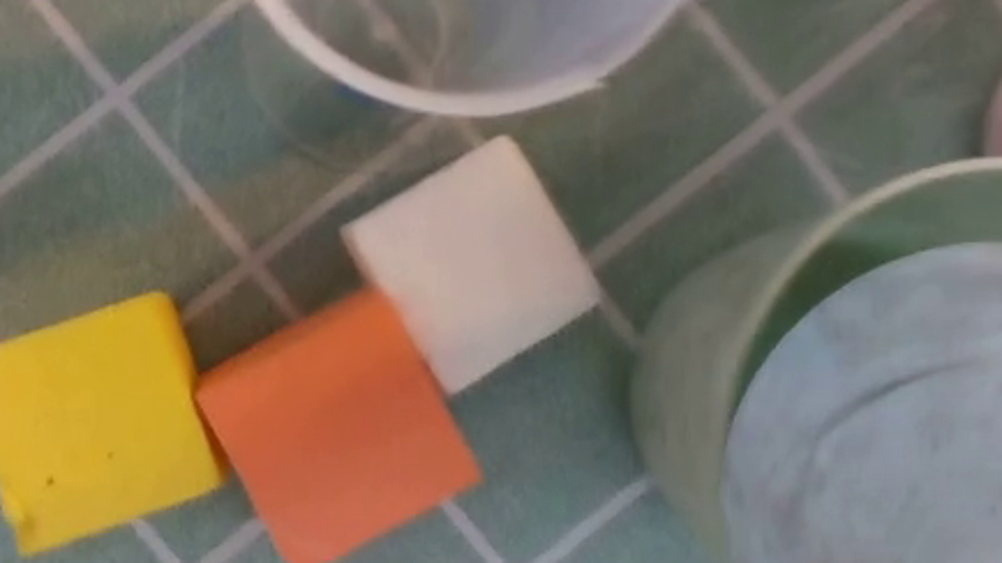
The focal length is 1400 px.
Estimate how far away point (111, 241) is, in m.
0.26
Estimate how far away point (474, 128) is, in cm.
26.7
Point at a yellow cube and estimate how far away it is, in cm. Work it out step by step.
Pixel: (79, 404)
Opposite edges: (59, 325), (125, 520)
Apparent span = √((125 - 59)² + (520 - 325)²) = 206 px
Physical span ≈ 3.3 cm
Depth = focal length · physical span / apparent span = 1400 · 3.3 / 206 = 22.4 cm
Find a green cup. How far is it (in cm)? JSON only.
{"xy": [709, 335], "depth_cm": 20.4}
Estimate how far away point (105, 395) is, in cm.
22.6
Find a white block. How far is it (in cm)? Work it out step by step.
Pixel: (474, 254)
Opposite edges: (422, 180), (524, 350)
Apparent span = √((524 - 422)² + (350 - 180)²) = 198 px
Physical span ≈ 3.4 cm
Depth = focal length · physical span / apparent span = 1400 · 3.4 / 198 = 24.0 cm
